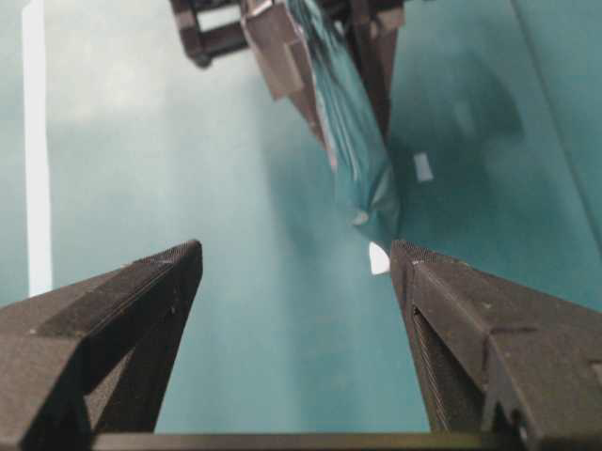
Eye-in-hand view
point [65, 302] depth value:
10.5 cm.
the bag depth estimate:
19.8 cm.
